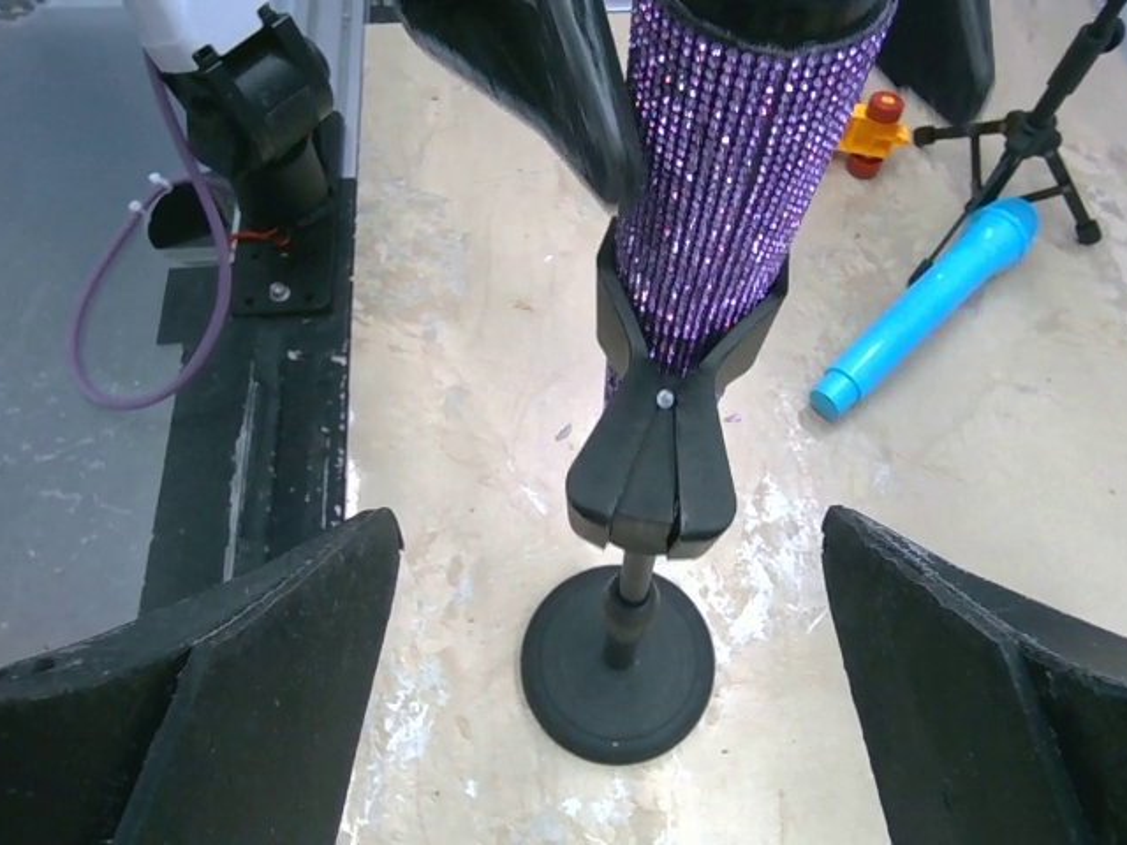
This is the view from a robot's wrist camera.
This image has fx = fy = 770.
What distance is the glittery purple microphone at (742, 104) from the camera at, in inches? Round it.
5 in, roughly.

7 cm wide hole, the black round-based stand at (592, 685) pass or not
no

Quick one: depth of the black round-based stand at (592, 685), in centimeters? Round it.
Roughly 42 cm.

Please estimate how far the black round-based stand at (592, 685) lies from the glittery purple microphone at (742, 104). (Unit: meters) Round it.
Around 0.35 m.

